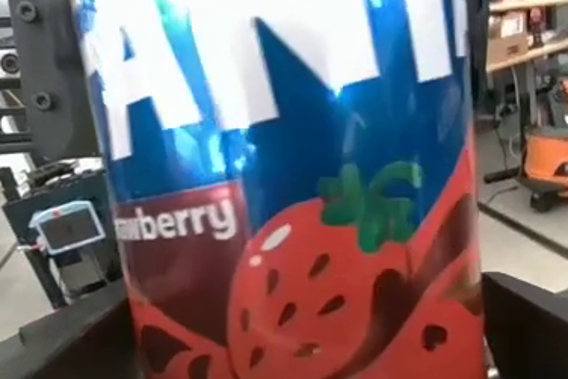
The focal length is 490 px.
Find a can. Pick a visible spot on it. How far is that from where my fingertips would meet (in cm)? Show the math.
Where the fingertips would meet: pixel (313, 292), depth: about 10.9 cm
Can: pixel (295, 237), depth: about 7.0 cm
Ahead = object depth - fingertip depth = 7.0 - 10.9 = -3.9 cm
Right of the fingertips: about -0.6 cm
Down from the fingertips: about -1.4 cm
Straight-line distance = sqrt(ahead^2 + right^2 + down^2) = sqrt((-3.9)^2 + (-0.6)^2 + (-1.4)^2) = 4.2 cm
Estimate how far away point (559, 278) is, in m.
2.13
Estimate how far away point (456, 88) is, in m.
0.08
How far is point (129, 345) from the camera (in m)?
0.09
